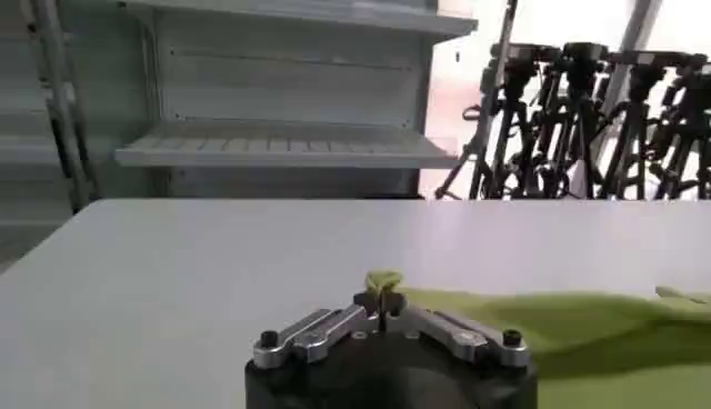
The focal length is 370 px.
Q: What is the range offset of point (390,95) behind point (374,151)?
[1] 26.3 cm
[2] 13.0 cm
A: 1
Q: At what distance from the camera does point (351,189) appear?
[1] 136.5 cm
[2] 272.5 cm
A: 1
Q: Identify whichever of point (126,153) and point (180,32) lies farther from the camera.
[1] point (126,153)
[2] point (180,32)
A: 2
Q: What is the depth value of point (241,202)?
[1] 109.4 cm
[2] 74.0 cm
[3] 50.1 cm
[4] 33.9 cm
A: 3
Q: What depth would a depth sensor at the camera report for point (692,129)?
[1] 303.9 cm
[2] 141.9 cm
[3] 651.0 cm
[4] 1394.2 cm
A: 2
